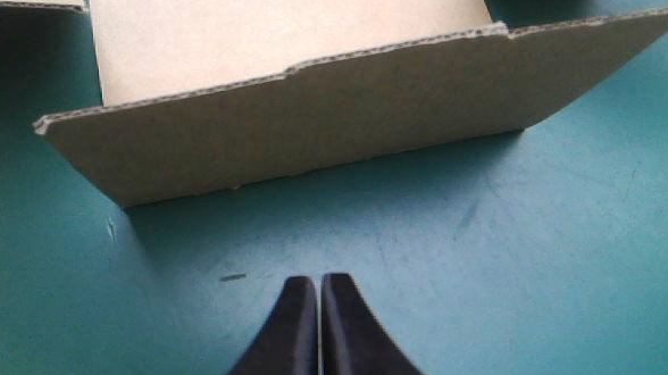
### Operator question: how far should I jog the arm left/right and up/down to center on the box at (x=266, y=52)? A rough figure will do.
Adjust 2 cm left and 3 cm up.

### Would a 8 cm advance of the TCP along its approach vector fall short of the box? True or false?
true

